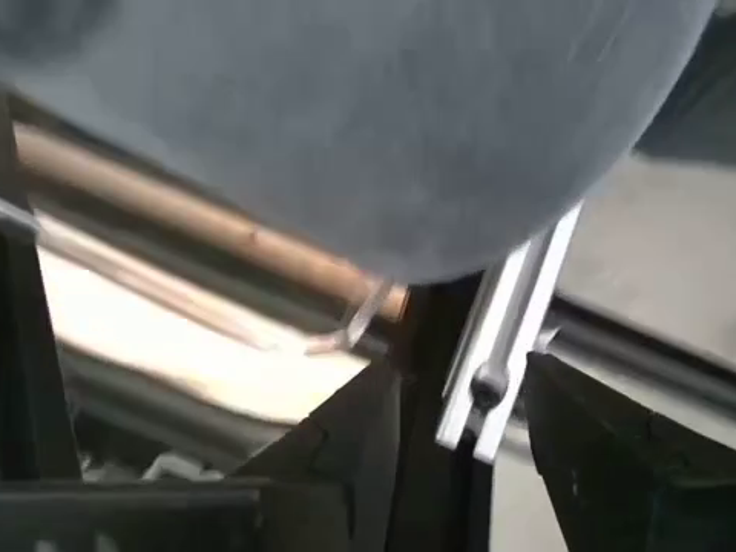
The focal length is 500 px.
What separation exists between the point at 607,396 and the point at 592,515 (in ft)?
0.06

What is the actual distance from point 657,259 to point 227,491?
1.29m

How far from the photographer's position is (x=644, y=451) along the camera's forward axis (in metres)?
0.06

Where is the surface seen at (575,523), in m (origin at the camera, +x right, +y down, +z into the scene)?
(0.034, 0.041, 0.078)

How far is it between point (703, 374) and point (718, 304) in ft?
3.79

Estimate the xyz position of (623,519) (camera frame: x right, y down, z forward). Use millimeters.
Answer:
(34, 33, 63)

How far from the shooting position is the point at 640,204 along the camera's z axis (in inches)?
41.54

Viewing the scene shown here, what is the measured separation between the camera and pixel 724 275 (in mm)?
1090

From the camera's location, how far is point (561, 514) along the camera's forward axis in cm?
8.3

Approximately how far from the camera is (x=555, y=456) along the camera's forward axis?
0.08 meters

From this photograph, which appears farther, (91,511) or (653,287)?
(653,287)

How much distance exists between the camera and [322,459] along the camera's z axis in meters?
0.06

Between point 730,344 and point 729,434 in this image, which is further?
point 730,344

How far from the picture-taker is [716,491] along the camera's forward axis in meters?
0.05

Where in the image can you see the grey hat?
[376, 124]

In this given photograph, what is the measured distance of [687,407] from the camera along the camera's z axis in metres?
0.22

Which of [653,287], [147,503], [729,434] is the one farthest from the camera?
[653,287]
